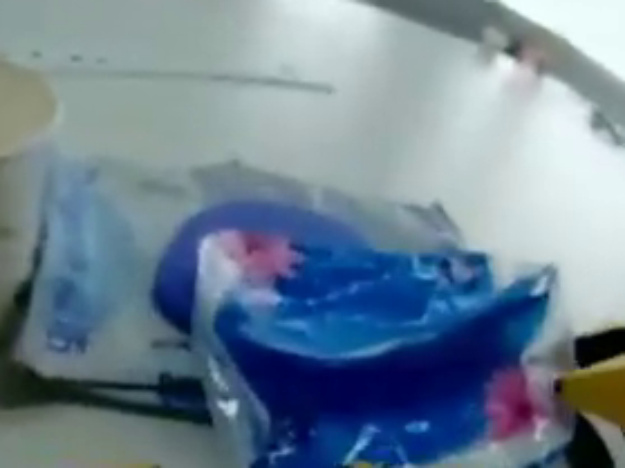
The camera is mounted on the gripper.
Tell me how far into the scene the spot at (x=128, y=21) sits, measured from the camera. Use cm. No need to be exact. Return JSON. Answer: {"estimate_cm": 43}
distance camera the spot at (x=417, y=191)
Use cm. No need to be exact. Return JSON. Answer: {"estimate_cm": 33}
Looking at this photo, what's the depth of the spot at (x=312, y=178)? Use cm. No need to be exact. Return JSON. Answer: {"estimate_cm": 29}
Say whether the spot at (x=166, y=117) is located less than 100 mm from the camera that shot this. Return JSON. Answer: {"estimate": false}
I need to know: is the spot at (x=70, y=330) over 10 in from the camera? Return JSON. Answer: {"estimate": false}
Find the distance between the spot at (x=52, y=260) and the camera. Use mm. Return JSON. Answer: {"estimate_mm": 144}
